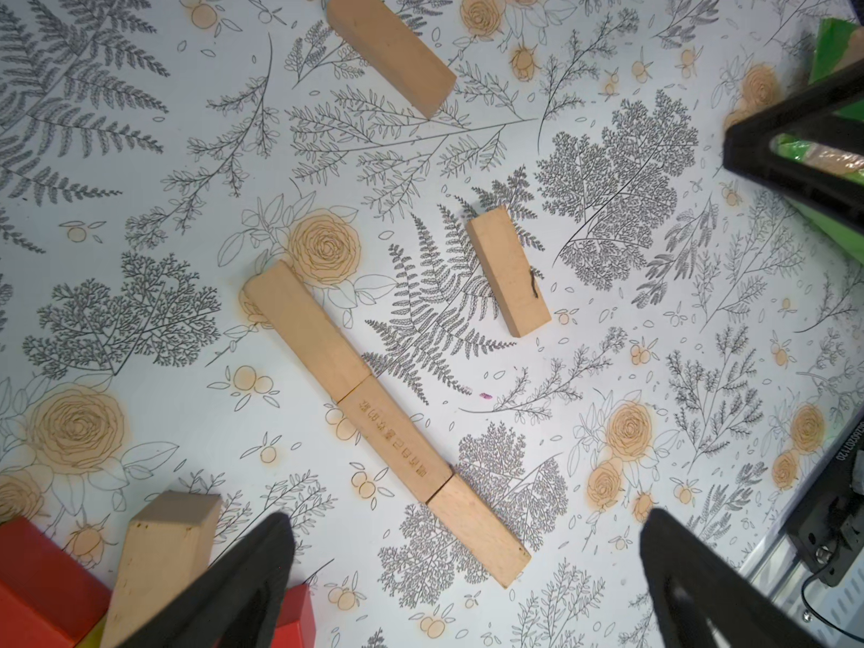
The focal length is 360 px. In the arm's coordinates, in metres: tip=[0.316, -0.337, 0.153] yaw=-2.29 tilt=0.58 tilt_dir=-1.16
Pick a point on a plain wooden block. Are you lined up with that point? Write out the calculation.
Plain wooden block: at (364, 21)
Going straight down, the gripper lands at: (404, 426)
Offset right in the image ≈ -0.026 m
Offset up in the image ≈ 0.213 m
Image right, in the arm's axes = (cos(yaw), sin(yaw)) = (cos(-2.29), sin(-2.29)) = (-0.659, -0.752)
Image up, in the arm's axes = (-sin(yaw), cos(yaw)) = (0.752, -0.659)
Move = offset right × image right + offset up × image up = -0.026 × (-0.659, -0.752) + 0.213 × (0.752, -0.659) = (0.177, -0.121) m
Target = tip + move = (0.316, -0.337) + (0.177, -0.121) = (0.493, -0.458) m
Length of the move = √(0.177² + (-0.121)²) = 0.214 m
Lined up (within 0.02 m)? 0.214 ≥ 0.02, so no
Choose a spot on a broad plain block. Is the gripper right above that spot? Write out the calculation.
Broad plain block: at (458, 507)
Going straight down, the gripper lands at: (404, 426)
Offset right in the image ≈ 0.032 m
Offset up in the image ≈ -0.047 m
Image right, in the arm's axes = (cos(yaw), sin(yaw)) = (cos(-2.29), sin(-2.29)) = (-0.659, -0.752)
Image up, in the arm's axes = (-sin(yaw), cos(yaw)) = (0.752, -0.659)
Move = offset right × image right + offset up × image up = 0.032 × (-0.659, -0.752) + (-0.047) × (0.752, -0.659) = (-0.056, 0.007) m
Target = tip + move = (0.316, -0.337) + (-0.056, 0.007) = (0.260, -0.330) m
Length of the move = √((-0.056)² + 0.007²) = 0.056 m
Lined up (within 0.02 m)? 0.056 ≥ 0.02, so no
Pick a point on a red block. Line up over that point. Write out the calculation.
Red block: at (47, 588)
Going straight down, the gripper lands at: (404, 426)
Offset right in the image ≈ -0.160 m
Offset up in the image ≈ -0.059 m
Image right, in the arm's axes = (cos(yaw), sin(yaw)) = (cos(-2.29), sin(-2.29)) = (-0.659, -0.752)
Image up, in the arm's axes = (-sin(yaw), cos(yaw)) = (0.752, -0.659)
Move = offset right × image right + offset up × image up = -0.160 × (-0.659, -0.752) + (-0.059) × (0.752, -0.659) = (0.061, 0.159) m
Target = tip + move = (0.316, -0.337) + (0.061, 0.159) = (0.377, -0.178) m
Length of the move = √(0.061² + 0.159²) = 0.170 m
Lined up before moving (within 0.02 m)? 0.170 ≥ 0.02, so no
